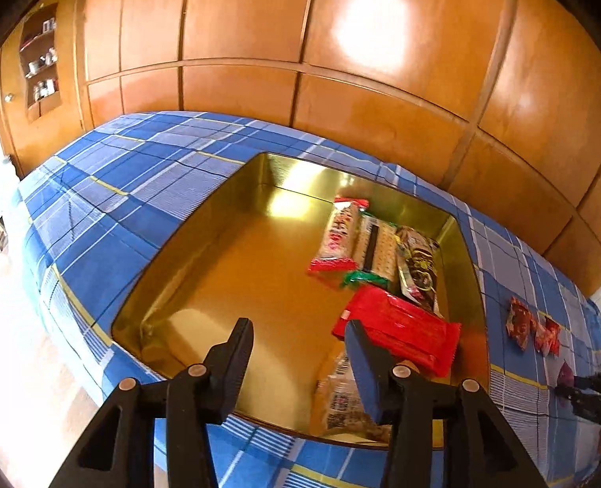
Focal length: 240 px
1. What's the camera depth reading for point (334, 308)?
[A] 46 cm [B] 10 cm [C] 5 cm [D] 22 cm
D
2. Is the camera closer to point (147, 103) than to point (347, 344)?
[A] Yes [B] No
B
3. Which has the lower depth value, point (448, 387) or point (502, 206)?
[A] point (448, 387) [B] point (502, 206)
A
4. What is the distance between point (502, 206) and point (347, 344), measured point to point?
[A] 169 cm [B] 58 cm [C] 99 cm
B
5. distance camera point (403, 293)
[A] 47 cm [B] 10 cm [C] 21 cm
C
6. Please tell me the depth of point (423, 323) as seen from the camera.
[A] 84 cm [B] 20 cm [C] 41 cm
B
